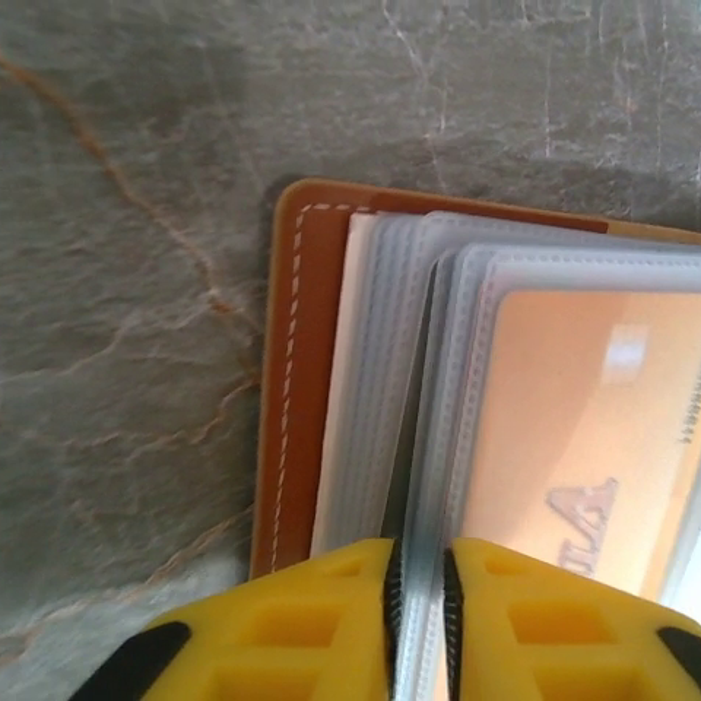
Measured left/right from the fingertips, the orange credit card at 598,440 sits 3 cm to the right.
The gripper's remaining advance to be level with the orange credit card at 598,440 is 1 cm.
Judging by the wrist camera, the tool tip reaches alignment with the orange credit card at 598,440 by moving up.
